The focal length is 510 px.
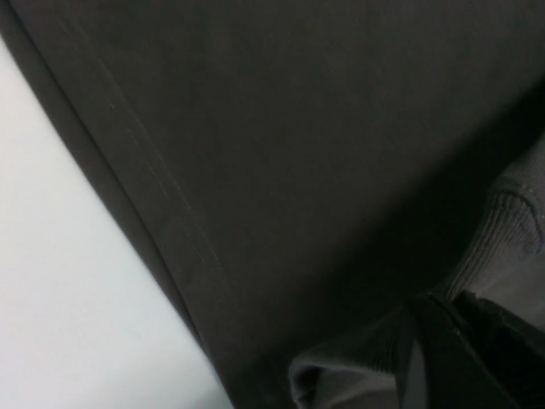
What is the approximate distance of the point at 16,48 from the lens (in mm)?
222

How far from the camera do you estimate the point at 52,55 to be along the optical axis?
0.735ft

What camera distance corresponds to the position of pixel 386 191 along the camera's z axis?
0.254 meters

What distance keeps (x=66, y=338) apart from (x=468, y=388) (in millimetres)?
189

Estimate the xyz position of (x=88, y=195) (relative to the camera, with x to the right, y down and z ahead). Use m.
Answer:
(-0.083, -0.004, 0.228)

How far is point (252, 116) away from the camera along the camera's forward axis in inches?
9.53

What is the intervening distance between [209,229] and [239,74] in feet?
0.243

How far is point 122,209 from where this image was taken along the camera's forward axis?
0.755 feet

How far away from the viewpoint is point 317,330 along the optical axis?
0.808ft

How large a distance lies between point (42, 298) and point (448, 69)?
222 millimetres

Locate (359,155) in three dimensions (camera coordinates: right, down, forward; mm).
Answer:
(42, -24, 252)

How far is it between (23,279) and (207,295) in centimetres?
8.1

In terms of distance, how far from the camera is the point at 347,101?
251 millimetres

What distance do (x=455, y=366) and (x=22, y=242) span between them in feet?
0.635

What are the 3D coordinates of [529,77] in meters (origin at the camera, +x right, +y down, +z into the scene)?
(0.131, -0.065, 0.270)

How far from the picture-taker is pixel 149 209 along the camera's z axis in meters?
0.231

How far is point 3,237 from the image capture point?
0.724 feet

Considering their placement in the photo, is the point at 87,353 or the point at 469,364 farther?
the point at 87,353

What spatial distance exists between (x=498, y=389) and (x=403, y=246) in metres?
0.172

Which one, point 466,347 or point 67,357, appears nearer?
point 466,347

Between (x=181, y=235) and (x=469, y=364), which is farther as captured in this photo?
(x=181, y=235)
